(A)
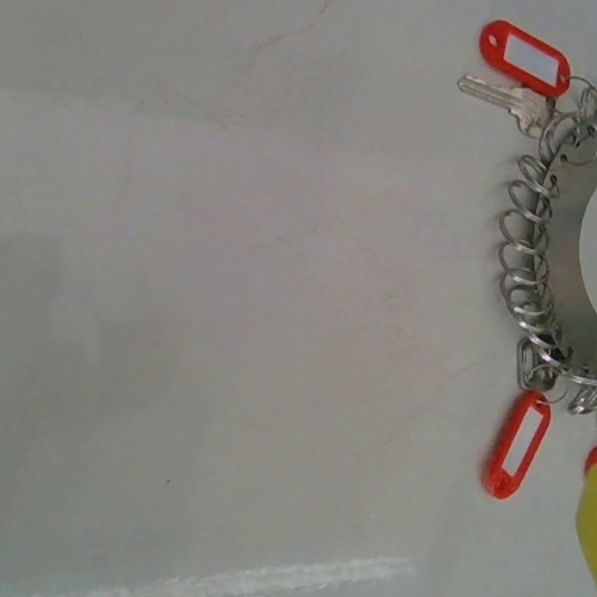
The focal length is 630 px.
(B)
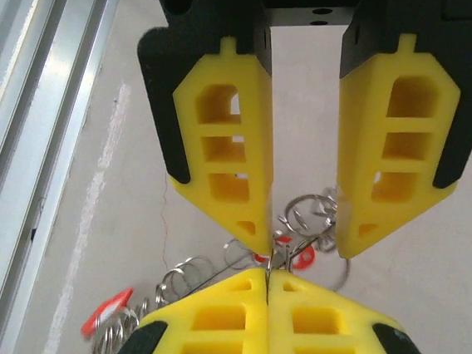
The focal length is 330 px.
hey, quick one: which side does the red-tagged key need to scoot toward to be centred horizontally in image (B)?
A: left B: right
B
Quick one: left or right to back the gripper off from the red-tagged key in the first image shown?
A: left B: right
A
